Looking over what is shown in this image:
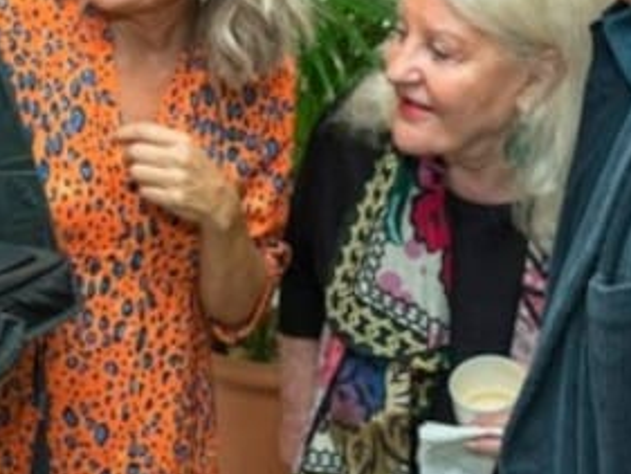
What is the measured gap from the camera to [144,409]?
1.25 metres

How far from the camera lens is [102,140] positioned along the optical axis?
1.18 metres

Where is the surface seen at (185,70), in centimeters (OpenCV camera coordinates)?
(-14, -18, 125)

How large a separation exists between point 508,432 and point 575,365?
9 cm

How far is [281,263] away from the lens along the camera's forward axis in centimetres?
136

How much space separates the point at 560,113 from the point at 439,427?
13.1 inches

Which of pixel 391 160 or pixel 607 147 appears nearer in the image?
pixel 607 147

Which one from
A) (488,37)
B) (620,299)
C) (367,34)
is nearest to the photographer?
(620,299)

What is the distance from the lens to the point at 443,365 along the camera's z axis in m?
1.26

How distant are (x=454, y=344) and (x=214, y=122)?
34 cm

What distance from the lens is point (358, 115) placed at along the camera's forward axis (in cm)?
135

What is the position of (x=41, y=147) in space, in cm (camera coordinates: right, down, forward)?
(-27, -9, 117)

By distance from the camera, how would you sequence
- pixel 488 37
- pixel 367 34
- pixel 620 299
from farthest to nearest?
1. pixel 367 34
2. pixel 488 37
3. pixel 620 299

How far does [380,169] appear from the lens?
4.27 feet

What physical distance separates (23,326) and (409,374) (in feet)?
1.49

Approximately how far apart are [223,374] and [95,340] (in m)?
1.17

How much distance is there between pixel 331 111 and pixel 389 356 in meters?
0.31

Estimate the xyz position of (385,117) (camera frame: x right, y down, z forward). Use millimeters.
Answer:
(76, -131, 1312)

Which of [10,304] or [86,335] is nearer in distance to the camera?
[10,304]

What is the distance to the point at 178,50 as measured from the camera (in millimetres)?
1266

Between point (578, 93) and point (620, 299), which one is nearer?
point (620, 299)

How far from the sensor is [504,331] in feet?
4.07

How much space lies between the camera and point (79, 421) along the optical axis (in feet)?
4.01
